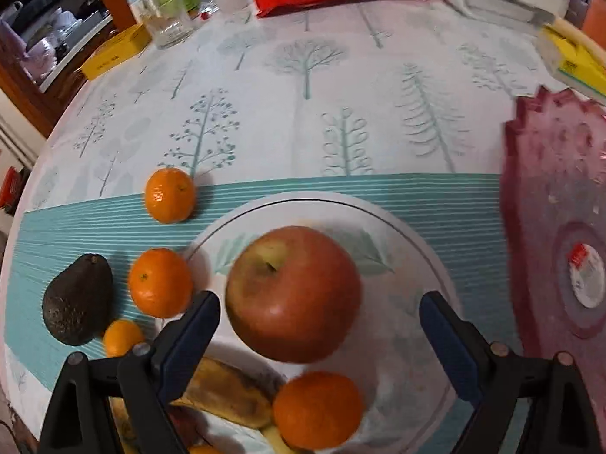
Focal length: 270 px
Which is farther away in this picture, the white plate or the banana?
the white plate

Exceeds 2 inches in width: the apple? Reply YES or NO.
YES

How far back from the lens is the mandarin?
3.8 inches

